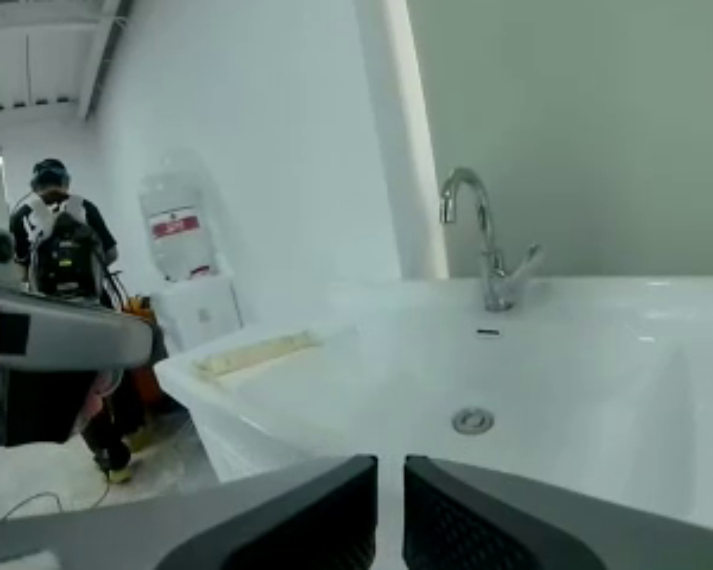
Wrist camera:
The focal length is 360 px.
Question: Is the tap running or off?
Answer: It looks off.

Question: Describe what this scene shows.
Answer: A white sink with a curved metal fixture fills much of the view, with dark gripper fingers at the bottom edge. To the left, a large clear water container with a red and white label stands against a white wall. Further back, a person wearing a backpack and dark headgear is facing away.

Question: Pixel column 495, row 79 — depth?
Answer: about 26.6 inches

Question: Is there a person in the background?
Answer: Yes, on the left.

Question: Between pixel column 478, row 136 and the tap seen at column 495, row 288, which is at greater depth?
Answer: pixel column 478, row 136

Question: Which is the more faraway one, pixel column 165, row 46 or pixel column 440, row 423?
Answer: pixel column 165, row 46

Question: Is pixel column 174, row 46 more than 34 inches from where the picture was taken?
Answer: yep

